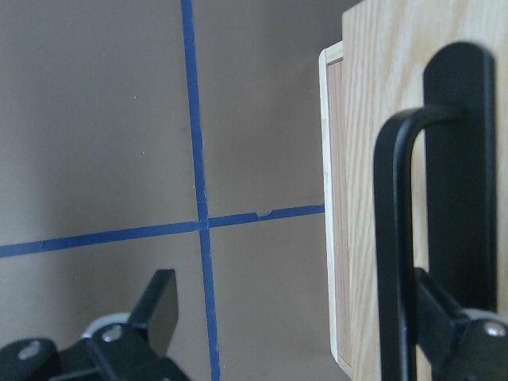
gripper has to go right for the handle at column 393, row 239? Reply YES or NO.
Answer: YES
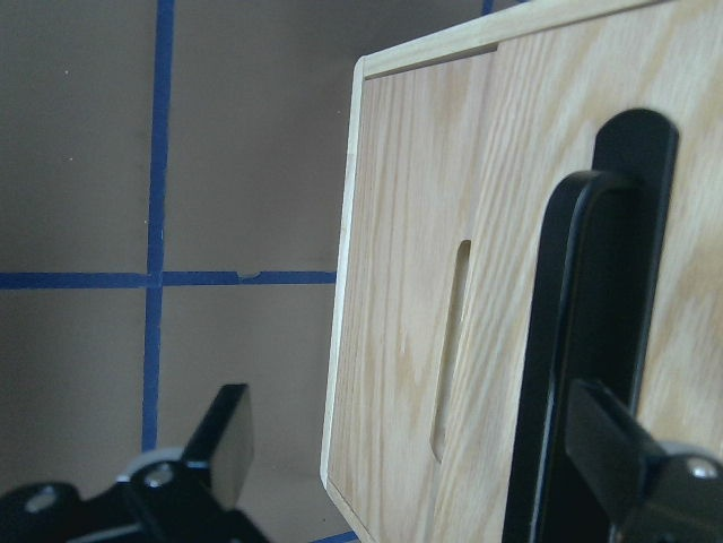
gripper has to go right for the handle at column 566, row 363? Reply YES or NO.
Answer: YES
